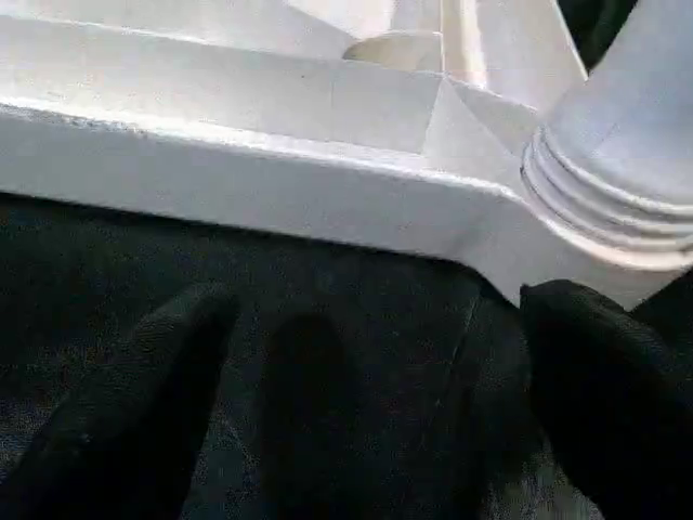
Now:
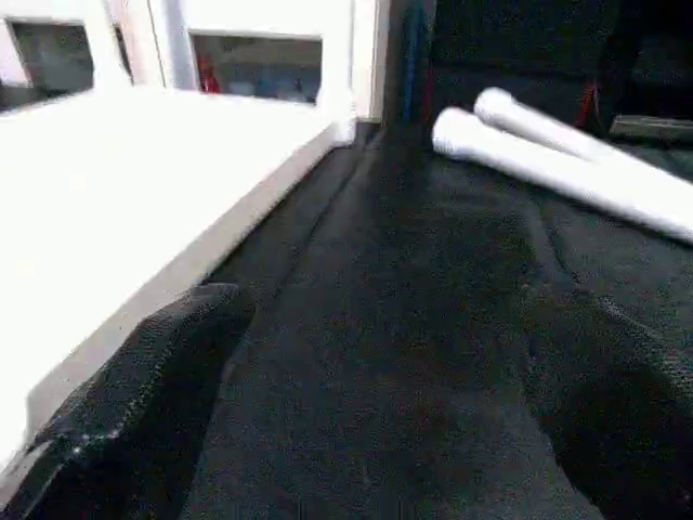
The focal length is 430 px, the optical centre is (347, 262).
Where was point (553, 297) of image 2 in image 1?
on the gripper
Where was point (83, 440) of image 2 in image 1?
on the gripper
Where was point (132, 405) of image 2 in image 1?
on the gripper
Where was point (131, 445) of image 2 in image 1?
on the gripper
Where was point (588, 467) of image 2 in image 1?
on the gripper
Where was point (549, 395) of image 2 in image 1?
on the gripper
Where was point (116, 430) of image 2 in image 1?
on the gripper
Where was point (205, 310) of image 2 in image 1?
on the gripper
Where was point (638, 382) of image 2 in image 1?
on the gripper
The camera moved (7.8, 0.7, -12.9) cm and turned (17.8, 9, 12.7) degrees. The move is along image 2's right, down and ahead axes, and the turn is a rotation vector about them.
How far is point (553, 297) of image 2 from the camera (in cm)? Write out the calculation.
In image 1: it moves with the camera, so can't triangulate
Estimated depth ≈ 8.8 cm
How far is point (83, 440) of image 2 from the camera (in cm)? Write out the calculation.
In image 1: it moves with the camera, so can't triangulate
Estimated depth ≈ 5.4 cm
